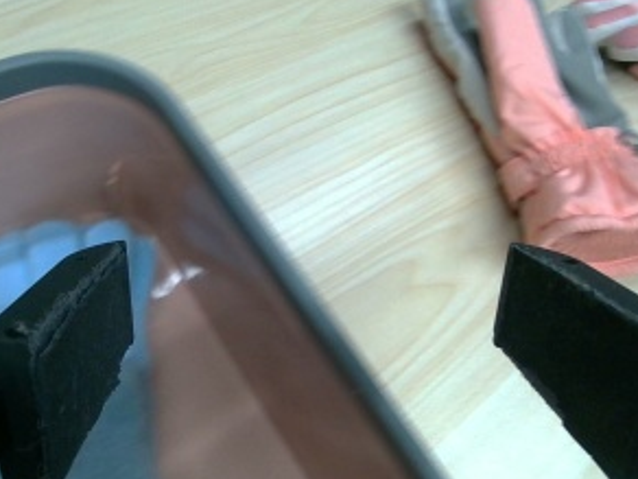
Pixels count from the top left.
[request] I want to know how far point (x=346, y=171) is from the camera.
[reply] Its depth is about 26.0 centimetres.
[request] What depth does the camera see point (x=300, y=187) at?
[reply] Close to 24.8 centimetres.
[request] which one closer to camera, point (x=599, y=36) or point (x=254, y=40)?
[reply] Point (x=254, y=40) is nearer.
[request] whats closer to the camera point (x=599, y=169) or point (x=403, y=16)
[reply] Pretty sure it's point (x=599, y=169).
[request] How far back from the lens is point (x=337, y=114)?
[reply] Close to 27.7 centimetres.
